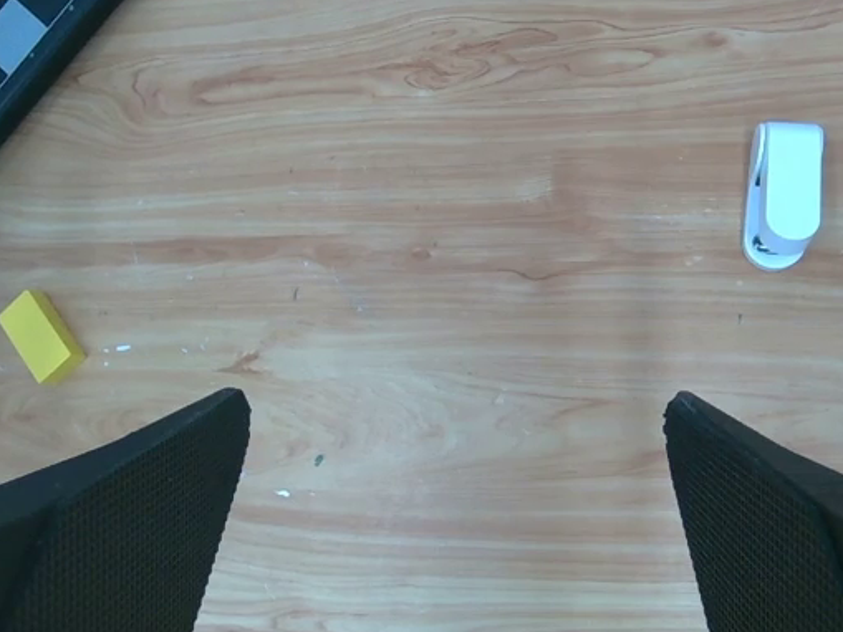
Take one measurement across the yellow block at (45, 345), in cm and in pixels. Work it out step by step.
Physical size ≈ 5.3 cm
Edge pixels: (15, 299), (66, 375)
Size in pixels = √((66 - 15)² + (375 - 299)²) = 92 px
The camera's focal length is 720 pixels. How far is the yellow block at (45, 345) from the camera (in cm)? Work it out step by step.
Distance = focal length × physical size / size in pixels = 720 × 5.3 / 92 = 41.5 cm
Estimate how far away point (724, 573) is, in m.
0.113
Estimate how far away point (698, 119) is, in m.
0.351
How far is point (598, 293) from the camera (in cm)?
34.8
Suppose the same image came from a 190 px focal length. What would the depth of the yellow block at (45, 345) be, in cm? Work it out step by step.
Distance = focal length × physical size / size in pixels = 190 × 5.3 / 92 = 10.9 cm
